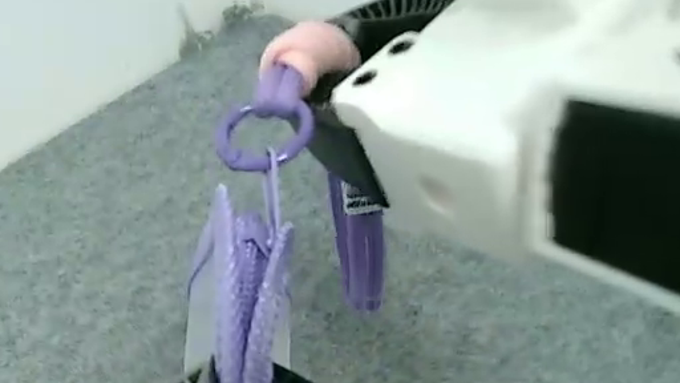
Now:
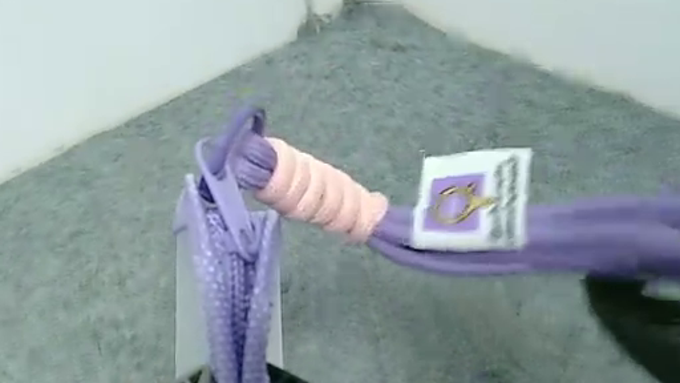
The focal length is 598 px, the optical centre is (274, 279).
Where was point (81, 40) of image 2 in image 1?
out of view
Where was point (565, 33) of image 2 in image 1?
hidden
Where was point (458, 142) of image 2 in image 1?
hidden
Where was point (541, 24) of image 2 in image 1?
hidden
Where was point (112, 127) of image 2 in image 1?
out of view
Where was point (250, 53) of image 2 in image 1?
[132, 79]
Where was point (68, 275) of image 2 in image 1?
out of view
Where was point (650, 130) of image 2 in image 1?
hidden
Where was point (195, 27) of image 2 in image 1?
[68, 60]
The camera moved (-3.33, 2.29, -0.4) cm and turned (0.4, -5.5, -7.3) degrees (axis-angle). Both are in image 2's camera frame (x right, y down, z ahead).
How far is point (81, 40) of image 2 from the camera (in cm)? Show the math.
Same point in image 1: out of view, so can't triangulate
Estimated depth ≈ 48.4 cm
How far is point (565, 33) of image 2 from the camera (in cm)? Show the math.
Same point in image 1: hidden, so can't triangulate
Estimated depth ≈ 59.1 cm
